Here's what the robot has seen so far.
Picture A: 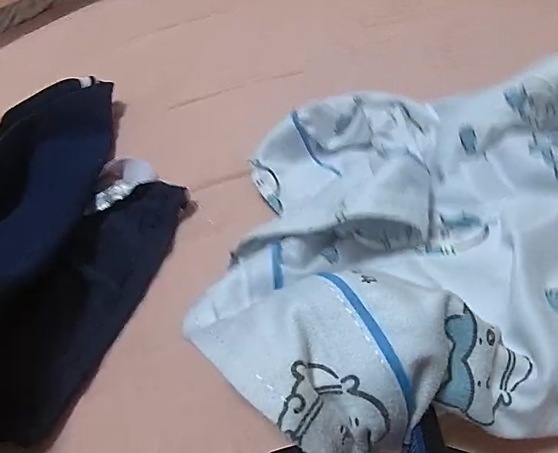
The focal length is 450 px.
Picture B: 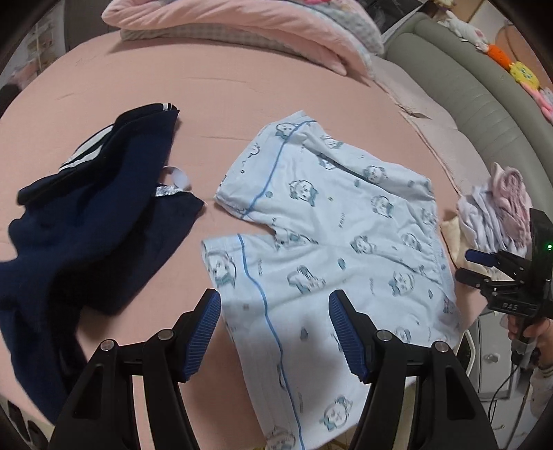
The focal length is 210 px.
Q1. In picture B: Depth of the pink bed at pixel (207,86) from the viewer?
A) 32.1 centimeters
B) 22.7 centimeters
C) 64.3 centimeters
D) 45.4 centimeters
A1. A

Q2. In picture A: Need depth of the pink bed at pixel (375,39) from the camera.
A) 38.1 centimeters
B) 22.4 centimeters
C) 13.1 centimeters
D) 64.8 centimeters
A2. A

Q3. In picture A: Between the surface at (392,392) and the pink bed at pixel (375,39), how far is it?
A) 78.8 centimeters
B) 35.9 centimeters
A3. B

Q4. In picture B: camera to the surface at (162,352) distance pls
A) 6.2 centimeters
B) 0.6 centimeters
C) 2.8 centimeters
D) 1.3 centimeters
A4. A

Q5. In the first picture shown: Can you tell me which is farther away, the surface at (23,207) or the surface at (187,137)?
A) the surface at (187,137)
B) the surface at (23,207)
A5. A

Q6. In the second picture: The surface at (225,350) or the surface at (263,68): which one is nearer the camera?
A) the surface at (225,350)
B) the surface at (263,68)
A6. A

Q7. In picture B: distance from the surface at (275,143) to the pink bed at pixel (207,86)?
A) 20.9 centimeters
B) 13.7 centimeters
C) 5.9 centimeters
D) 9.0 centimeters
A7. A

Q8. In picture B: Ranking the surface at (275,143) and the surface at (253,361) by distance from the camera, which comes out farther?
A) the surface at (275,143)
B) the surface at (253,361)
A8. A

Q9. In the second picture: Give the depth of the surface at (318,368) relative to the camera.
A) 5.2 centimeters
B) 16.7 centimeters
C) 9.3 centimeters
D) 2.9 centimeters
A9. B

